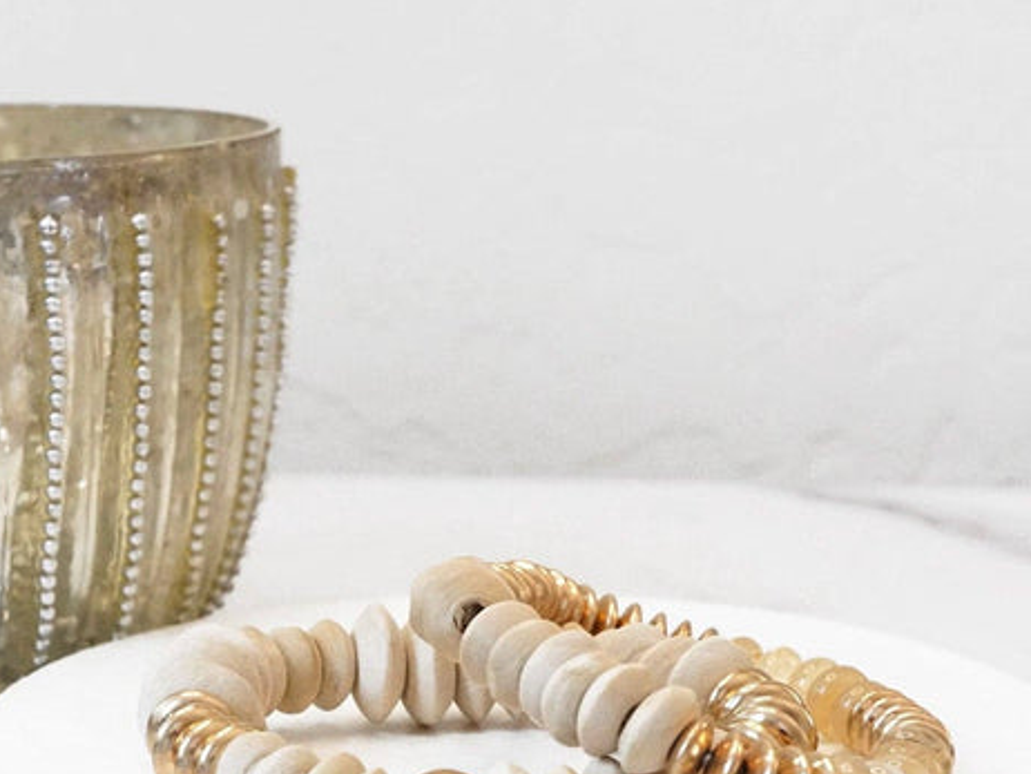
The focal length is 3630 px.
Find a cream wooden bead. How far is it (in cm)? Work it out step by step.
Pixel: (206, 681)
Edge pixels: (152, 672), (259, 697)
Size in pixels = √((259 − 152)² + (697 − 672)²) = 110 px
Actual size ≈ 1.3 cm
Depth = focal length × actual size / size in pixels = 3630 × 1.3 / 110 = 42.9 cm
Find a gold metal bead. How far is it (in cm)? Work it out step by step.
Pixel: (762, 708)
Edge pixels: (715, 690), (817, 737)
Size in pixels = √((817 − 715)² + (737 − 690)²) = 112 px
Actual size ≈ 1.3 cm
Depth = focal length × actual size / size in pixels = 3630 × 1.3 / 112 = 42.1 cm
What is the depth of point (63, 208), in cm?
45.9
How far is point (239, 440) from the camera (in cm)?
50.1
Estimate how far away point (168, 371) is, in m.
0.480
